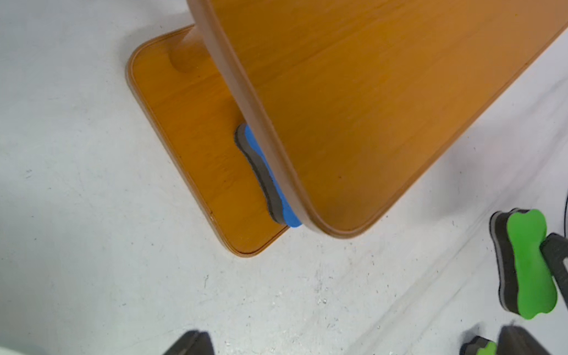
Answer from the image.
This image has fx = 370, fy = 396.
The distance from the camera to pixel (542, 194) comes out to 452 millimeters.
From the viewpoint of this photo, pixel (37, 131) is 205 millimeters away.
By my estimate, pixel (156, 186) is 232 millimeters from the camera.
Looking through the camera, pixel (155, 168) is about 231 millimeters away.
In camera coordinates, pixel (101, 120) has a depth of 217 millimeters.
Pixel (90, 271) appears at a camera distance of 220 millimeters.
